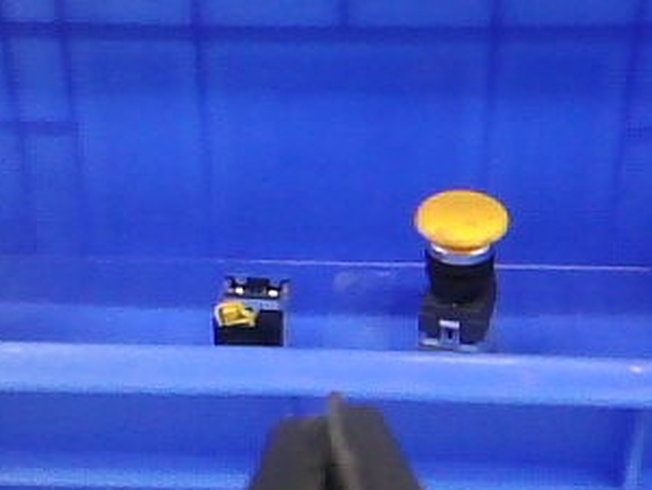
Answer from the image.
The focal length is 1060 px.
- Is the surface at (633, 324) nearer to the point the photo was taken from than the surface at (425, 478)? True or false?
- false
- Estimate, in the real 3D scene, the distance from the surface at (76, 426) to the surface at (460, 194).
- around 0.266 metres
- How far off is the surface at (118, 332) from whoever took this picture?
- around 0.511 metres
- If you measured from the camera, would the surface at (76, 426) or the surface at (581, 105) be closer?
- the surface at (76, 426)
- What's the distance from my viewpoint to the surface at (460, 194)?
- around 0.459 metres
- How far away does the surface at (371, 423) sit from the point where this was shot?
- around 0.109 metres
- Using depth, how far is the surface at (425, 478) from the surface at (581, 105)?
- around 0.323 metres
